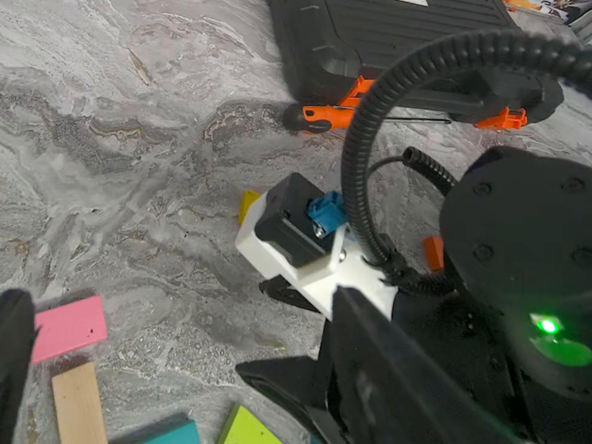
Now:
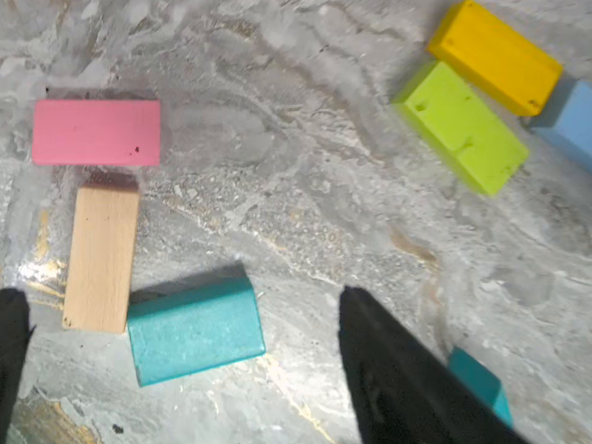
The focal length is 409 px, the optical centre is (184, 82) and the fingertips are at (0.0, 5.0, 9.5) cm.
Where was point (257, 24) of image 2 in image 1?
[146, 230]
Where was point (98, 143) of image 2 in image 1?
[64, 335]
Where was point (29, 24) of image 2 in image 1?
[3, 271]
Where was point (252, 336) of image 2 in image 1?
out of view
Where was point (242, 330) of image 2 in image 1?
out of view
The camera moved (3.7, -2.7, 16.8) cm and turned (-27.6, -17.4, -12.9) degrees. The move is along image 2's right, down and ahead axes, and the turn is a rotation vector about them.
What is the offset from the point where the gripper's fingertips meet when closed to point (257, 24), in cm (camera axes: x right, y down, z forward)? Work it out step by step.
Match in image 1: (146, 230)
Lens distortion: small
Without the rotation = (146, 230) rotated by (27.6, 17.4, 12.9) degrees = (263, 30)
Shift in x = 263 - 257 = 6 px, too small to triangulate
Estimated depth ≈ 22.2 cm
Right of the camera ≈ 4.0 cm
Down from the camera ≈ -3.0 cm
From the fingertips = (right, down, depth) - fingertips = (4.0, -3.0, 22.2) - (0.0, 5.0, 9.5) = (4.0, -8.0, 12.7) cm
Between the fingers? no
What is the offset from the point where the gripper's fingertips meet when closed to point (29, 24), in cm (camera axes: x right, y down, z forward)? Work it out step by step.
Match in image 1: (3, 271)
Lens distortion: small
Without the rotation = (3, 271) rotated by (27.6, 17.4, 12.9) degrees = (135, 31)
Shift in x = 135 - 29 = 106 px
Pixels from centre = 135 - 184 = -49 px
Depth = (focal length · move right - pixels from centre · move ahead) / shift = (409 · 3.7 - (-49) · 16.8) / 106 = (1513.3 - (-823.2)) / 106 = 2336.5 / 106 = 22.0 cm
Right of the camera ≈ -8.3 cm
Down from the camera ≈ -2.9 cm
From the fingertips = (right, down, depth) - fingertips = (-8.3, -2.9, 22.0) - (0.0, 5.0, 9.5) = (-8.3, -7.9, 12.5) cm
Between the fingers? no
